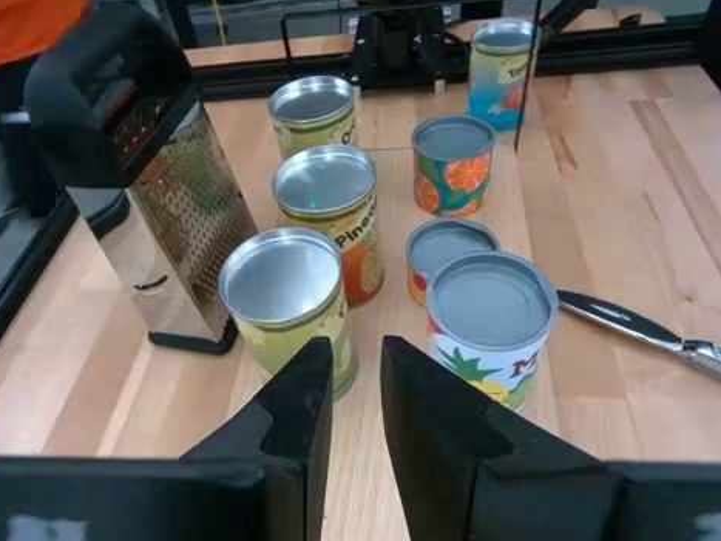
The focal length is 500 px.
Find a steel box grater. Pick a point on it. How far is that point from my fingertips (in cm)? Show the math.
Where the fingertips would meet: pixel (353, 355), depth ≈ 11.0 cm
Steel box grater: pixel (122, 129), depth ≈ 29.3 cm
Ahead = object depth - fingertip depth = 29.3 - 11.0 = 18.3 cm
Right of the fingertips ≈ -11.8 cm
Down from the fingertips ≈ -10.1 cm
Total distance = sqrt(ahead^2 + right^2 + down^2) = sqrt(18.3^2 + (-11.8)^2 + (-10.1)^2) = 24.0 cm
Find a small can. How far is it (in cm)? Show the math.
Pixel: (493, 294)
Opposite edges: (428, 303), (543, 342)
Size in pixels = sqrt((543 - 428)^2 + (342 - 303)^2) = 121 px
Real size ≈ 5.8 cm
Depth = focal length * real size / size in pixels = 500 * 5.8 / 121 = 24.0 cm
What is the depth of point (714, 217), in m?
0.430
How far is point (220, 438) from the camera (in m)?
0.063
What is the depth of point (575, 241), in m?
0.436
